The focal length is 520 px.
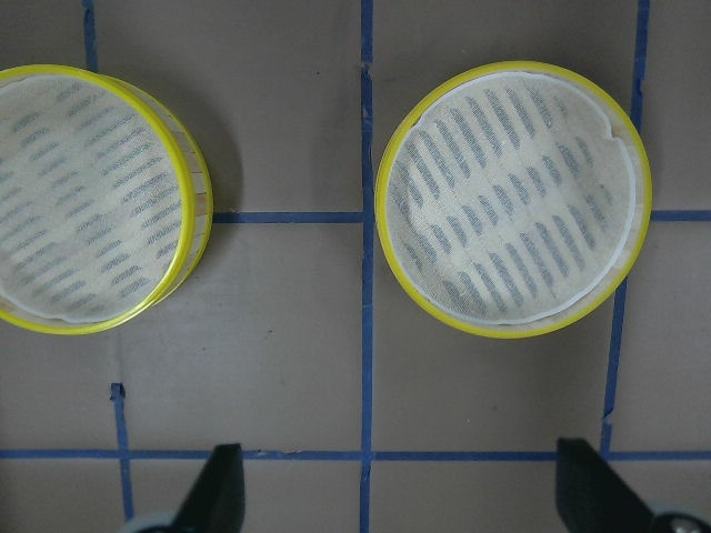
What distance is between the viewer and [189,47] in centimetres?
44.5

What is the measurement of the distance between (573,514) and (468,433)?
392 mm

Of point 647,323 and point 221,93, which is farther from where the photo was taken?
point 647,323

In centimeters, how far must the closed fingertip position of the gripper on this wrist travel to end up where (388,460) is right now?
38.0

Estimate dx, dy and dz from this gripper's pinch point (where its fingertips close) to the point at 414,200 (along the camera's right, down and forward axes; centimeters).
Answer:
(3.8, -11.7, 28.6)

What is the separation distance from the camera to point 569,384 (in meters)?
0.500

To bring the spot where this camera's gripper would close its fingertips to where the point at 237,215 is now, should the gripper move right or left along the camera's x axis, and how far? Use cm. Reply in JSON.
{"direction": "left", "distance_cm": 12.2}

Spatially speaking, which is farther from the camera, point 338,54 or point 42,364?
point 42,364

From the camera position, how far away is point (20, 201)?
0.434 m

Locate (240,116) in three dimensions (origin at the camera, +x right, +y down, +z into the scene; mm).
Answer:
(-103, -135, 456)

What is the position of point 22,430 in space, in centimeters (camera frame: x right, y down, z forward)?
(-33.4, 16.2, 51.3)

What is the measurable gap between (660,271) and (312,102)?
14.00 inches

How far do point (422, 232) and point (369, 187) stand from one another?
0.065 metres

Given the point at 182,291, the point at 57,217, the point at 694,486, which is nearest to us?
the point at 57,217

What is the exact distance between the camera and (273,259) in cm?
48.0

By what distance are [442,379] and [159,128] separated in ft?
1.100

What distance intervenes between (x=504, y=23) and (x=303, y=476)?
1.524 feet

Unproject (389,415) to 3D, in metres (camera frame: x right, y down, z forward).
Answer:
(0.032, 0.145, 0.507)

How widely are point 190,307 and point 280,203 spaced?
131 millimetres

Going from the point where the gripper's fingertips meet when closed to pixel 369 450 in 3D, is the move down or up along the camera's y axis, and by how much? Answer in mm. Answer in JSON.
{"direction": "down", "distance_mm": 124}

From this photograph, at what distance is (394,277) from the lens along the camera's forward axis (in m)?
0.485

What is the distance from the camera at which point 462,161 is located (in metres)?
0.442

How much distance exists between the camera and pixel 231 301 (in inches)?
19.17

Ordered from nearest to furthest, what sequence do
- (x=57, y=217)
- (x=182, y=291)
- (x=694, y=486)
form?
(x=57, y=217)
(x=182, y=291)
(x=694, y=486)

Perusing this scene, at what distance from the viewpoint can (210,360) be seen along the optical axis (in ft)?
1.634

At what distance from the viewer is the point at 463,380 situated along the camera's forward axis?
1.642ft
